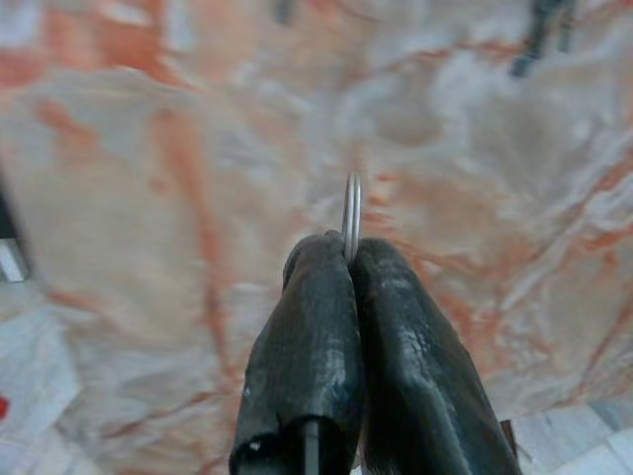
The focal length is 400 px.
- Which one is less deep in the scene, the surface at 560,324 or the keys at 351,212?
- the keys at 351,212
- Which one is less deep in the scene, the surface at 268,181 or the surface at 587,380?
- the surface at 268,181
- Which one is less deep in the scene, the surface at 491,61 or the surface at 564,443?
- the surface at 491,61
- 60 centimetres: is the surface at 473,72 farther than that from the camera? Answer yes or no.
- no
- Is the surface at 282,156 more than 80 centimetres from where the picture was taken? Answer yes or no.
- no
